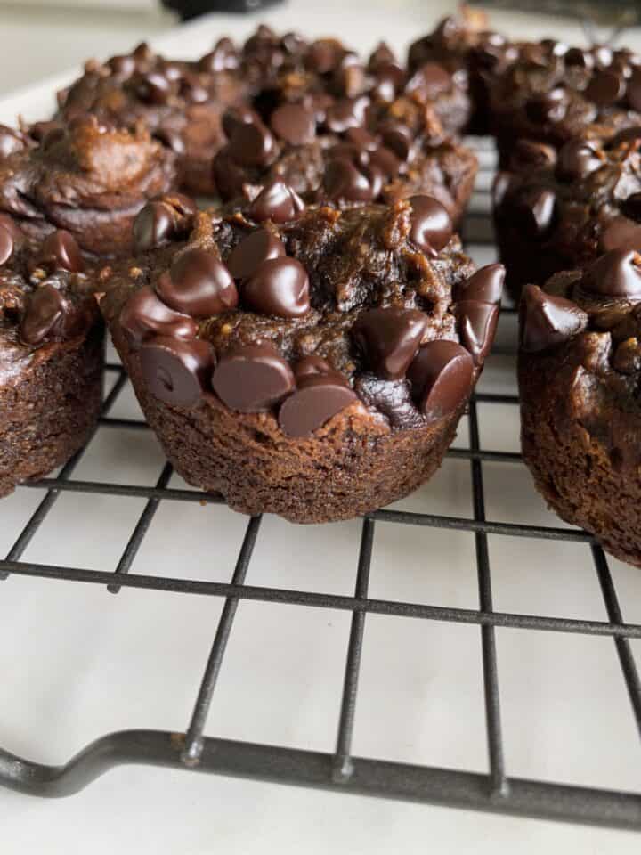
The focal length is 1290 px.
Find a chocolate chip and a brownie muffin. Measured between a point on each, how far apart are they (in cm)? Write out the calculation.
Chocolate chip: pixel (252, 378), depth ≈ 16.8 cm
Brownie muffin: pixel (304, 346), depth ≈ 17.7 cm
Gap in the image plane ≈ 0.8 cm
Depth gap = 17.7 − 16.8 = 0.9 cm
Total distance = √(gap in the image plane² + depth gap²) = √(0.8² + 0.9²) = 1.2 cm
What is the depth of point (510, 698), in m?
0.18
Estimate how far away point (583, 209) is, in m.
0.22
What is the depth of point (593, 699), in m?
0.18
